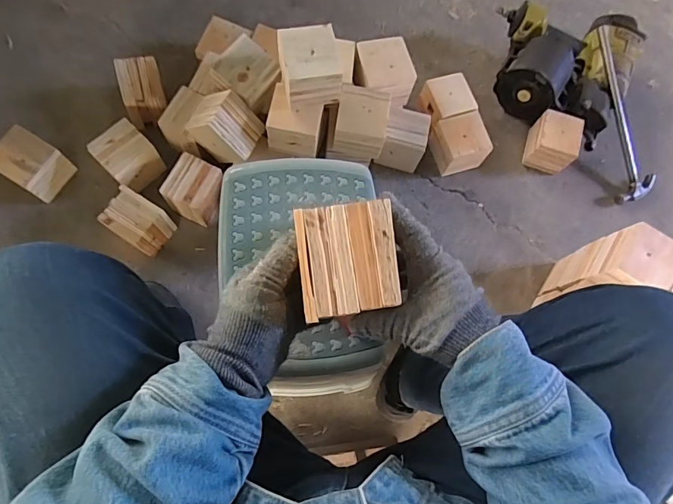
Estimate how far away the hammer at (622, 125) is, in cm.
94.2
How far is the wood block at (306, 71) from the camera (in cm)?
74.2
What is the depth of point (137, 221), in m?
0.791
